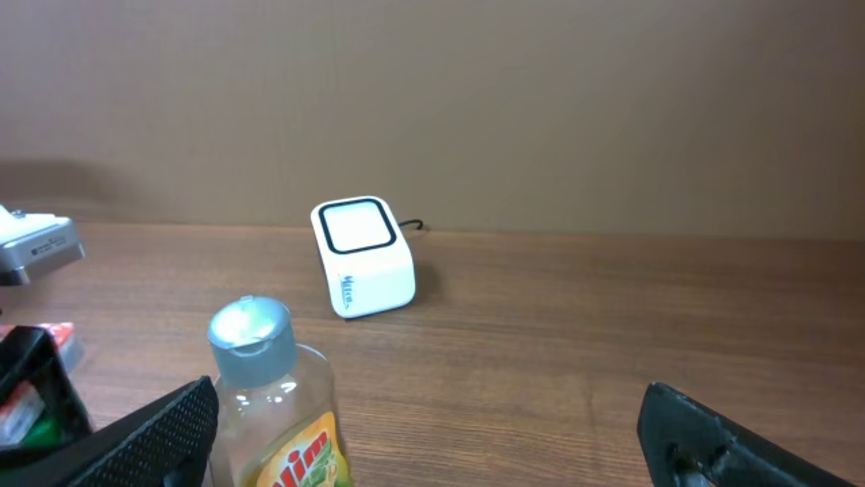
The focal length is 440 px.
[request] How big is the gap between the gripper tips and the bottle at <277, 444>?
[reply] 11.6 cm.
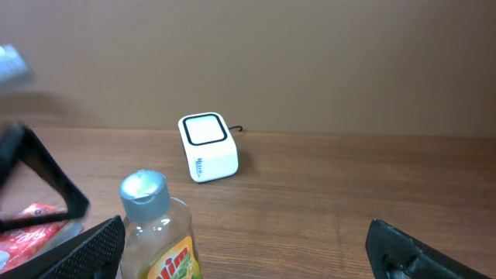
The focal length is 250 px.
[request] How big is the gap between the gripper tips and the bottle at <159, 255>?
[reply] 11.6 cm.
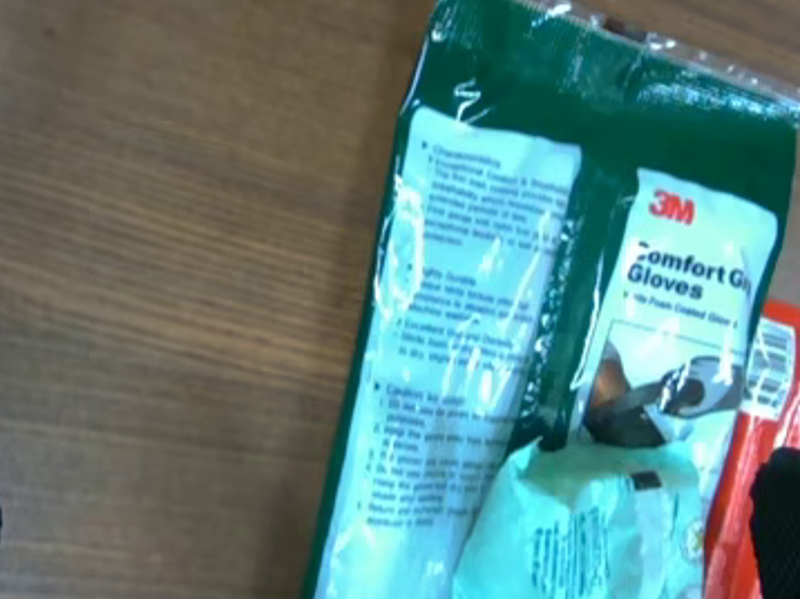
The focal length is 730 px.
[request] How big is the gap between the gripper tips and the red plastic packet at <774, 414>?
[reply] 19.6 cm.
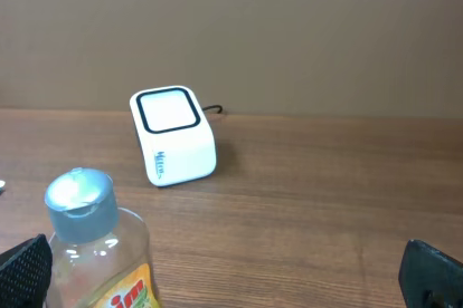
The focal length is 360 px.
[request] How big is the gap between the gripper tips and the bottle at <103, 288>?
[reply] 11.5 cm.
